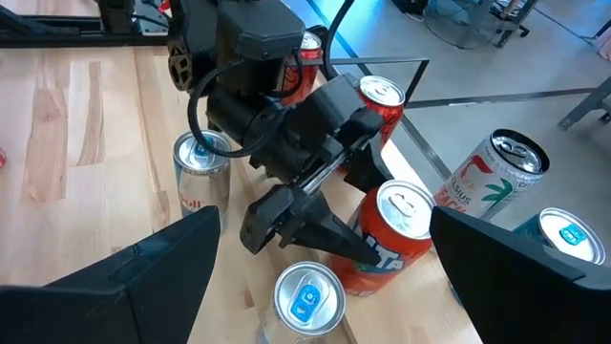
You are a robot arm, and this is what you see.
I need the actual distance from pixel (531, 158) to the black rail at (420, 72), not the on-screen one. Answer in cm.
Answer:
20.0
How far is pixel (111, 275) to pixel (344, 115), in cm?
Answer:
19.0
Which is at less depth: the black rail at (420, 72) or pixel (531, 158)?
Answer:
pixel (531, 158)
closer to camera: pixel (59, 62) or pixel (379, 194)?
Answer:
pixel (379, 194)
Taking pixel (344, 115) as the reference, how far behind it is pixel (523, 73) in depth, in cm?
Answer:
266.9
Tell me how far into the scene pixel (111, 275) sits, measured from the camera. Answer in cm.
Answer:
6.1
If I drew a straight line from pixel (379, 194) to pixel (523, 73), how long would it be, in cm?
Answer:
346.2
